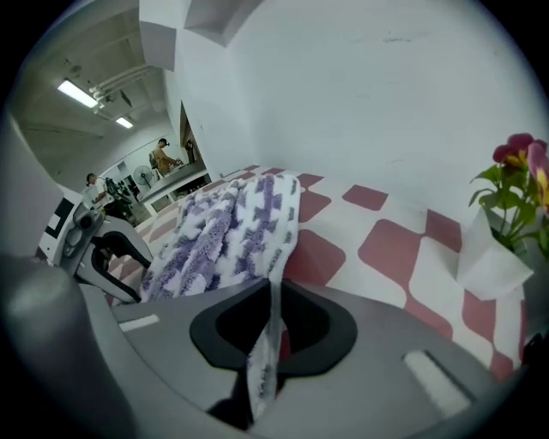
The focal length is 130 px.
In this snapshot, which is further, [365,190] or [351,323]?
[365,190]

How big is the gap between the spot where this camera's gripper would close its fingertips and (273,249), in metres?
0.03

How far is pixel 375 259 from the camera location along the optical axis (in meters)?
0.12

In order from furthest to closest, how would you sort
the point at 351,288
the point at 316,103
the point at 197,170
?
1. the point at 197,170
2. the point at 316,103
3. the point at 351,288

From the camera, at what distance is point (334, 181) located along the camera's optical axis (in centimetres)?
26.6

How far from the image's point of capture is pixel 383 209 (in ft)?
0.55

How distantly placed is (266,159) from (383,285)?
55.3cm

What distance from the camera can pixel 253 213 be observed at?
18.0 cm

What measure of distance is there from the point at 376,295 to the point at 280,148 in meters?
0.46

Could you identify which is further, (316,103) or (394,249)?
(316,103)

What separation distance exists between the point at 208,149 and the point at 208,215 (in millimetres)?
458

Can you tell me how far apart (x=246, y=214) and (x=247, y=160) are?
50.4 cm

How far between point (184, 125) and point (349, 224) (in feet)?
8.94

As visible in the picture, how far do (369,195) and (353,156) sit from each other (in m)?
0.11

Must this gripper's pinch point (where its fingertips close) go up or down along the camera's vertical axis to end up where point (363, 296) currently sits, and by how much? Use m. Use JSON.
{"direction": "down", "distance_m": 0.019}

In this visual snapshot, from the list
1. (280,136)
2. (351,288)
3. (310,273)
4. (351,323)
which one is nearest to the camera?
(351,323)

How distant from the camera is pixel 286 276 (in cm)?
12.6

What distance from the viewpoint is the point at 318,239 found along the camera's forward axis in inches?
6.11

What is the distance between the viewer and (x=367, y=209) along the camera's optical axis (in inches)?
6.91

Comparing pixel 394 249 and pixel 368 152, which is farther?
pixel 368 152

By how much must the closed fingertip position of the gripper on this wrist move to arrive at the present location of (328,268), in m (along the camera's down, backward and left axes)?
(0.001, -0.016, -0.062)

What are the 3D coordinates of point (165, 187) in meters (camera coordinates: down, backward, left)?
(-0.252, -0.913, 0.958)

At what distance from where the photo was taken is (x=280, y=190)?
189 millimetres

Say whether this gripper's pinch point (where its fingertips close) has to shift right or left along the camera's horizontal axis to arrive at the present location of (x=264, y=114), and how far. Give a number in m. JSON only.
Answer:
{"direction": "left", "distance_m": 0.033}

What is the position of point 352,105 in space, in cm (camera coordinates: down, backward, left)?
(-22.2, -18.9, -15.5)

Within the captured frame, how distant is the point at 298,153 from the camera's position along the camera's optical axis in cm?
37.3

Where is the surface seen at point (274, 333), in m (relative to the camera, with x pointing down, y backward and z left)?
(0.109, -0.096, 0.001)
